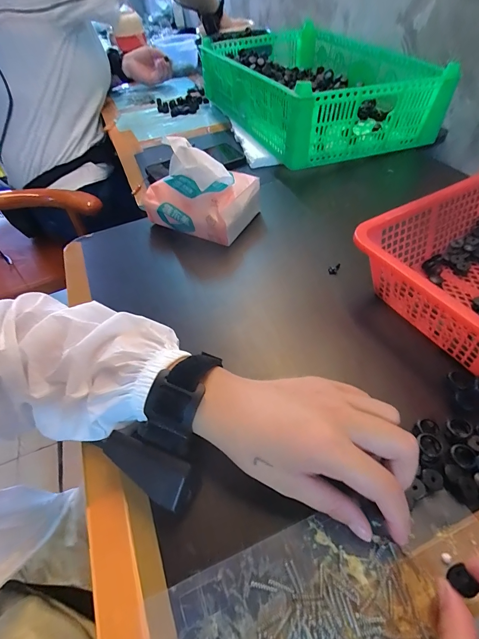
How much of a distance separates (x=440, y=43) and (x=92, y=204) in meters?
0.751

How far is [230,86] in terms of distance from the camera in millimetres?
629

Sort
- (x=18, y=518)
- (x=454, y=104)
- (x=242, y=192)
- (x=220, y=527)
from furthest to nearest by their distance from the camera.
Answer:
(x=454, y=104) → (x=242, y=192) → (x=18, y=518) → (x=220, y=527)

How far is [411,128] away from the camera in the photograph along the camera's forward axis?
53.8cm

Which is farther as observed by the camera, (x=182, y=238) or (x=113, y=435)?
(x=182, y=238)

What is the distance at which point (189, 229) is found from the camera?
425 mm

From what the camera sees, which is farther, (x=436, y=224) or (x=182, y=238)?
(x=182, y=238)

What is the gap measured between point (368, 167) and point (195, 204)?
1.036ft

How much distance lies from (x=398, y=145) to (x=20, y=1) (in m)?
0.705

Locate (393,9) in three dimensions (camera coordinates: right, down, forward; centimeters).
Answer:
(30.5, -61.4, 63.6)

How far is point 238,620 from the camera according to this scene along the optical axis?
0.611 ft

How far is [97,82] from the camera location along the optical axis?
2.577 ft

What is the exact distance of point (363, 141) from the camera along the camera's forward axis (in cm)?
52.6

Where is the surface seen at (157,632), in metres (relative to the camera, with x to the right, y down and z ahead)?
(-0.049, 0.184, 0.184)

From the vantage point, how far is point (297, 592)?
19.2 centimetres

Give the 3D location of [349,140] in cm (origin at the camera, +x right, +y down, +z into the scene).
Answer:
(17.7, -28.9, 51.7)

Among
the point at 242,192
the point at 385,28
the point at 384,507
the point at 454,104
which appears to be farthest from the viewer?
the point at 385,28

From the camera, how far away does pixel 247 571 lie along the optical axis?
20.0 centimetres

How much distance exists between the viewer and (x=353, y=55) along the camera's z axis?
0.664 m

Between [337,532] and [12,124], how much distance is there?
41.11 inches

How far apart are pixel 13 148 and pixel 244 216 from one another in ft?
2.442

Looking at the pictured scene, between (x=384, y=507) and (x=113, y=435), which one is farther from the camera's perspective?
(x=113, y=435)

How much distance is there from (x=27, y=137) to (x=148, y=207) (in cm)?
60.9
